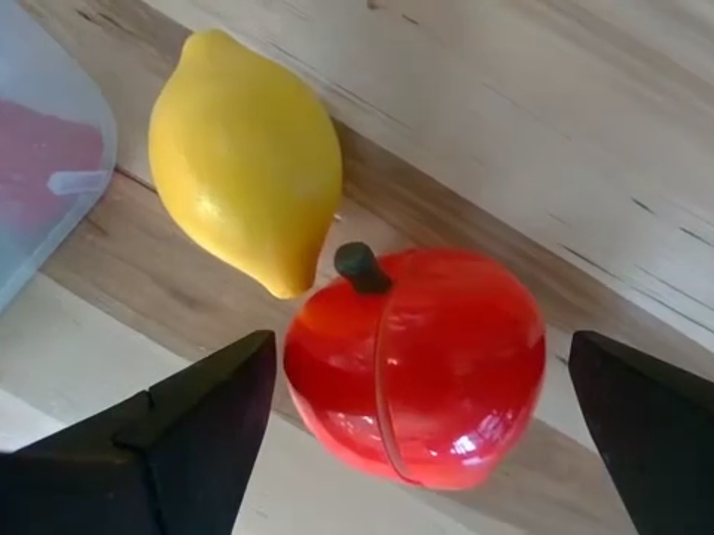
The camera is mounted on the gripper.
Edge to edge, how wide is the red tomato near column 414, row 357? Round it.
0.06 meters

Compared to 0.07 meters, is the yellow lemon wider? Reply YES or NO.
NO

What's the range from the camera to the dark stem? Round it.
0.10 meters

